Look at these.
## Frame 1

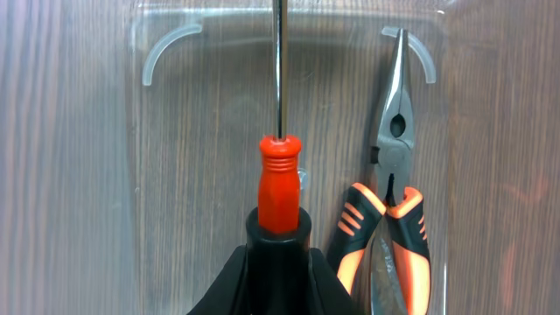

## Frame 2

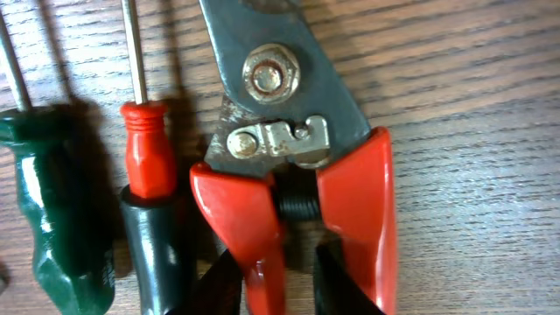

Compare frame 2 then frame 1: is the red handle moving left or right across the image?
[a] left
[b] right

b

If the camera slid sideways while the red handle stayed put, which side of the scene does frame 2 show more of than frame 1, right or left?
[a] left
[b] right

b

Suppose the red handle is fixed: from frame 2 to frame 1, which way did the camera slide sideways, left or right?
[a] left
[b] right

a

